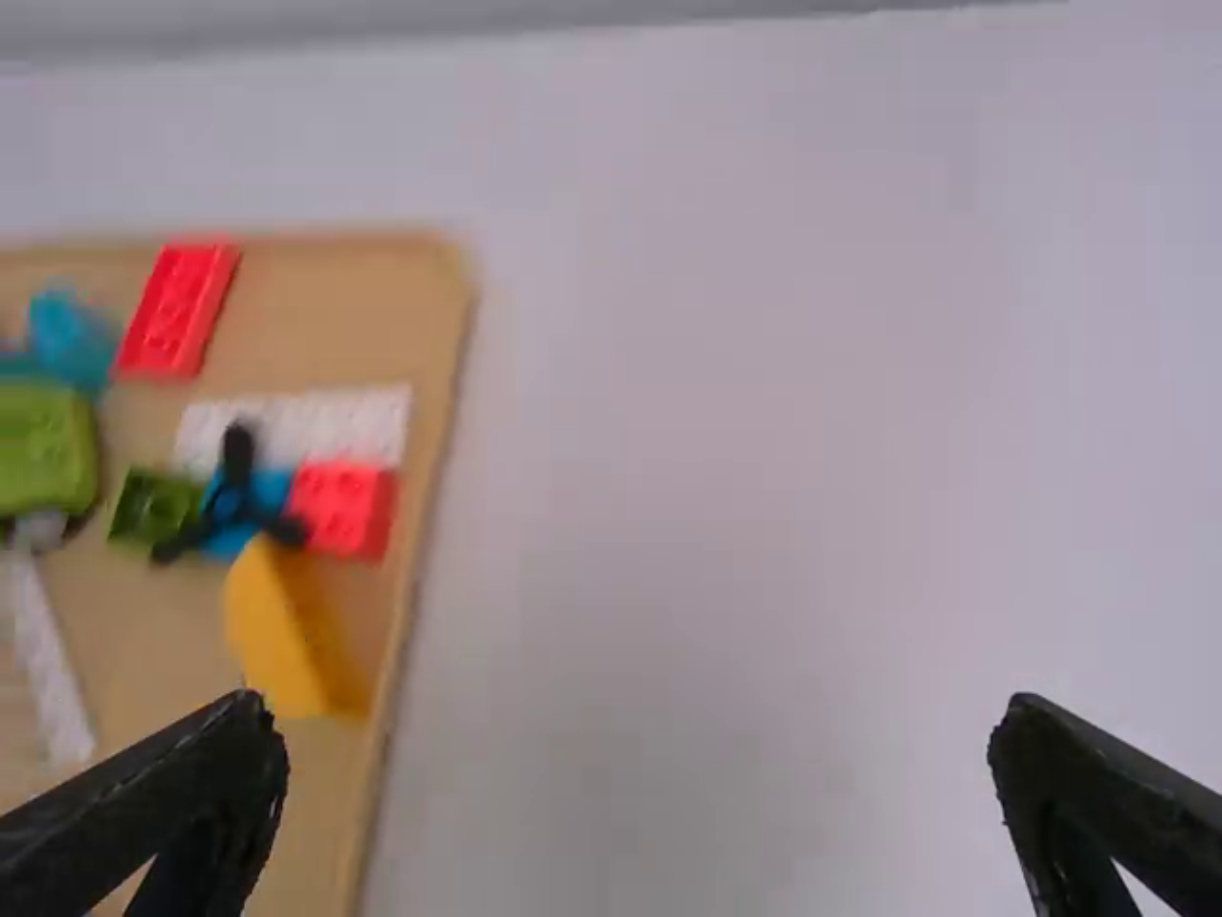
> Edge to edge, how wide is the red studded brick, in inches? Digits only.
1.4
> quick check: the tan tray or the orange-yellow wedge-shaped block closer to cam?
orange-yellow wedge-shaped block
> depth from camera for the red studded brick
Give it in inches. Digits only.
12.0
